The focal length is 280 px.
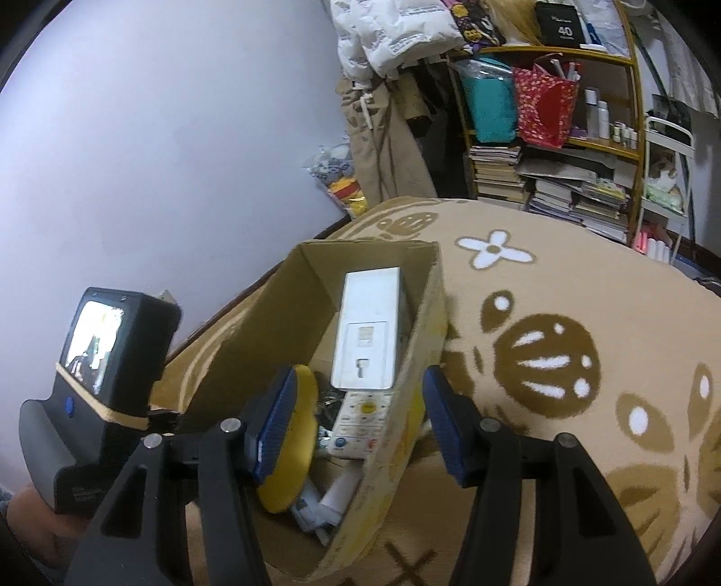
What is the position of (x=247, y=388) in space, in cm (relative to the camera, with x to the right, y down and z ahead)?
(-10.0, 8.0, 22.8)

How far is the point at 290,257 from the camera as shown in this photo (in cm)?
26.4

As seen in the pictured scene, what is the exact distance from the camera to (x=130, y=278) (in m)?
0.849

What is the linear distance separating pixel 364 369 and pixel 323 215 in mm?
1217

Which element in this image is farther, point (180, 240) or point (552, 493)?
point (180, 240)

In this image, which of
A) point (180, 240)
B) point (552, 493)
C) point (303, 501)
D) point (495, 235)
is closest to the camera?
point (552, 493)

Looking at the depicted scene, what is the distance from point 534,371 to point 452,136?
42.84 inches

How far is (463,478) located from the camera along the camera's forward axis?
0.195 ft

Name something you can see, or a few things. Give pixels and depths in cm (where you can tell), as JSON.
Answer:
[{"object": "yellow disc", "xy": [293, 450], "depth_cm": 19.4}, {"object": "shelf", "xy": [635, 98]}]

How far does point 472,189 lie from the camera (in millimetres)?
1025

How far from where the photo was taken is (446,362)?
0.848ft

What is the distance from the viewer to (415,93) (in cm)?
84.7

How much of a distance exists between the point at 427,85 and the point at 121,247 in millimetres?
1394

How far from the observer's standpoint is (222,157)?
92.2 centimetres

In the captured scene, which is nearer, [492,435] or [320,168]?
[492,435]

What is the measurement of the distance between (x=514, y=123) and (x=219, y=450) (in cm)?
105.9

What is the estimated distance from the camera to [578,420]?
167 millimetres

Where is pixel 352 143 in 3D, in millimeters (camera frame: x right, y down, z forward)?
(-24, -652, 1036)
